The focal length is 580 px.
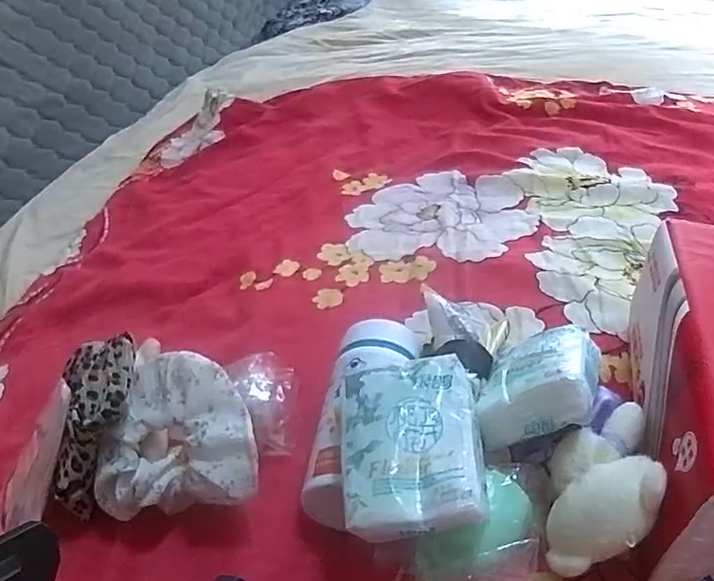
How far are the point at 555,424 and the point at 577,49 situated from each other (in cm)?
88.1

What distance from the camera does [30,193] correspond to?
765 mm

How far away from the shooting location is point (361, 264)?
1.466ft

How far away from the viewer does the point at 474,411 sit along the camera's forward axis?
0.24 m

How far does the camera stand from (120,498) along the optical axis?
0.854 feet

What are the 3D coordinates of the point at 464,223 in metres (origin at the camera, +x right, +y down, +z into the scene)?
(0.086, -0.056, 0.476)

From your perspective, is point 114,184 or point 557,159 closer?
point 557,159

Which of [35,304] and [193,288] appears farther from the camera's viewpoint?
[35,304]

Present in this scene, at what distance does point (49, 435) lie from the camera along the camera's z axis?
273 mm

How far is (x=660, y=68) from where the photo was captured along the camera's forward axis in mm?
815

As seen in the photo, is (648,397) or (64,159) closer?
(648,397)

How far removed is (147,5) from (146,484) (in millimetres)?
1051

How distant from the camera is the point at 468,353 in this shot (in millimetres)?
303

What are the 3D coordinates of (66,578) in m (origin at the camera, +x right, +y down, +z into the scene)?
(-0.168, 0.143, 0.265)

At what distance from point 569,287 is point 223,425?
241 mm

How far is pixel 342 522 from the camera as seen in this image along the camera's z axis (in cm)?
25.9

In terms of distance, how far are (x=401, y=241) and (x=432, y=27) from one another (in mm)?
827

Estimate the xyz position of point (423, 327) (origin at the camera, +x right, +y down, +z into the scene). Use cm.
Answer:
(4.2, 2.4, 37.1)

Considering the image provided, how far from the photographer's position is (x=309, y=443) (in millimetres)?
309

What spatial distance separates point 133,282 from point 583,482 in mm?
393

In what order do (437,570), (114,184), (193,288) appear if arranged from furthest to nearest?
(114,184) → (193,288) → (437,570)

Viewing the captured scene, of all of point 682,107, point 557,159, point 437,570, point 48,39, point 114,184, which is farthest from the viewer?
point 48,39

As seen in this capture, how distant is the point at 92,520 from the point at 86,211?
0.47m
